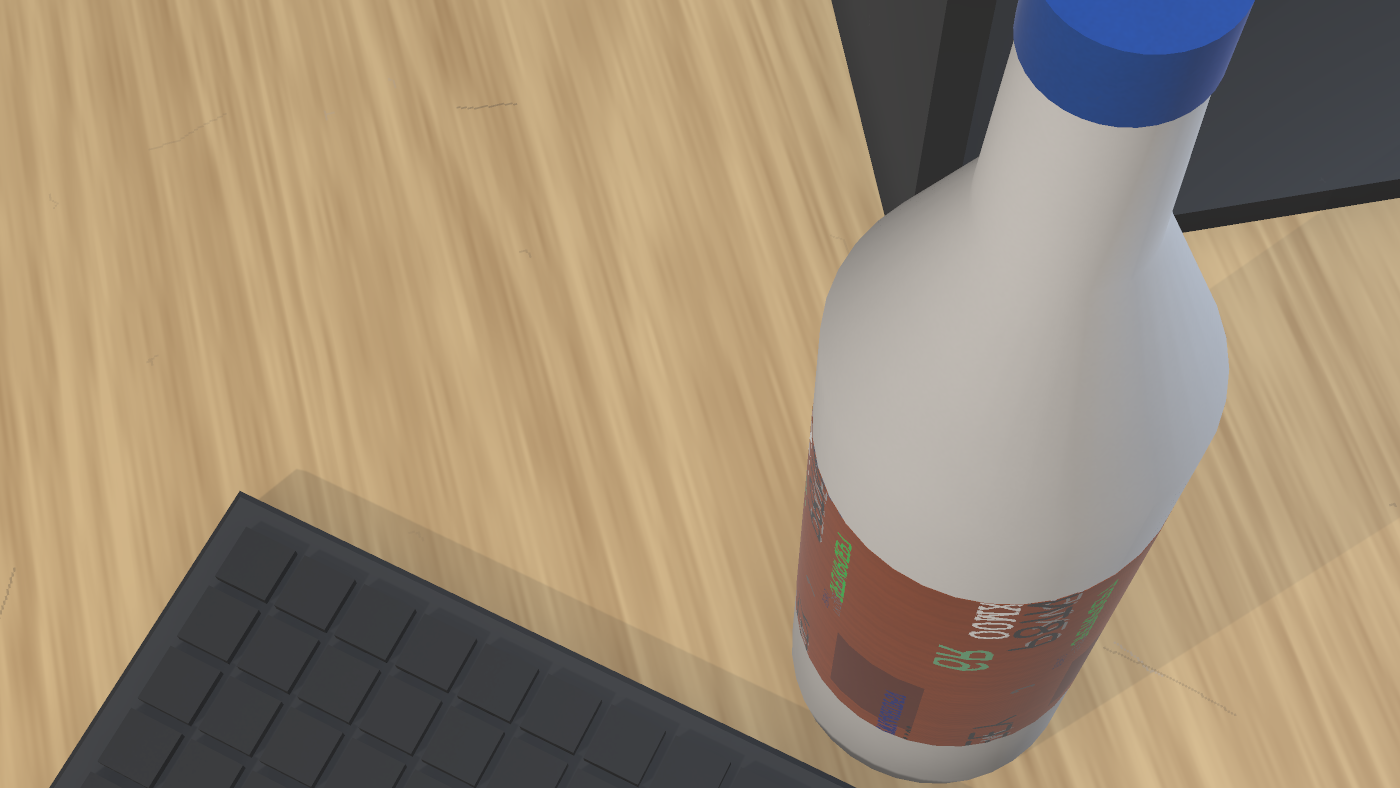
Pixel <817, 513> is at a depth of forty centimetres.
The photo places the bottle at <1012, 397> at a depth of thirty-one centimetres.
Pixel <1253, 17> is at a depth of fifty-nine centimetres.
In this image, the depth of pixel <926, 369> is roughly thirty-two centimetres.
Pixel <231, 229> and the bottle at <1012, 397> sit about thirty-three centimetres from each other.
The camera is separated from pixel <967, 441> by thirty-two centimetres.
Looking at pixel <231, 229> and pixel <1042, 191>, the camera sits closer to pixel <1042, 191>.
